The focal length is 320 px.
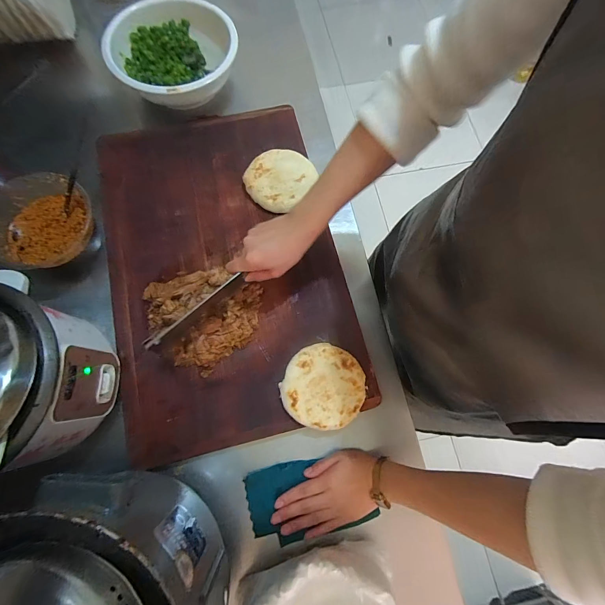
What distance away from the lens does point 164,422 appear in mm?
465

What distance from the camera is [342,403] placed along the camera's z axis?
0.47 metres

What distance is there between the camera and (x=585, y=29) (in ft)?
0.54

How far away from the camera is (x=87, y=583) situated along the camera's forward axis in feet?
0.76

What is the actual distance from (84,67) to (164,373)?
75.1 centimetres

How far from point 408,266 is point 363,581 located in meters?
0.37

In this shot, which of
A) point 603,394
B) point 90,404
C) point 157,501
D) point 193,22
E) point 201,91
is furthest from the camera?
point 193,22

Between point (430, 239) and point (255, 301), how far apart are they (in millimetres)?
288

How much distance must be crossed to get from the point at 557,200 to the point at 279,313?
38.6cm

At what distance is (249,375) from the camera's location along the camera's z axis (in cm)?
49.0

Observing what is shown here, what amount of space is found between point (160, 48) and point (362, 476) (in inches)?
33.96

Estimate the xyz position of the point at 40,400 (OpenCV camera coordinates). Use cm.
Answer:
(-26.9, 10.1, 32.5)

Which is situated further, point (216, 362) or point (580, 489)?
point (216, 362)

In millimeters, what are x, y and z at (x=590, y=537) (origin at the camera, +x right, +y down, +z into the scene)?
(194, 158, 213)

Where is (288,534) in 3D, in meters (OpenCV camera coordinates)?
(-0.020, 0.328, 0.448)

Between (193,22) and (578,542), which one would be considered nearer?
(578,542)

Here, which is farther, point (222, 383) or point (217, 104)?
point (217, 104)

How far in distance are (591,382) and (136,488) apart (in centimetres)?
43.1

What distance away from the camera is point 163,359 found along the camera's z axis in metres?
0.49

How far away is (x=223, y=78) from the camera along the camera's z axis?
595mm

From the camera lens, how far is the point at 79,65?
0.72 meters

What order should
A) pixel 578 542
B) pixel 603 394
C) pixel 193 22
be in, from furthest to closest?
pixel 193 22 → pixel 578 542 → pixel 603 394

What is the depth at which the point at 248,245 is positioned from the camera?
0.42m
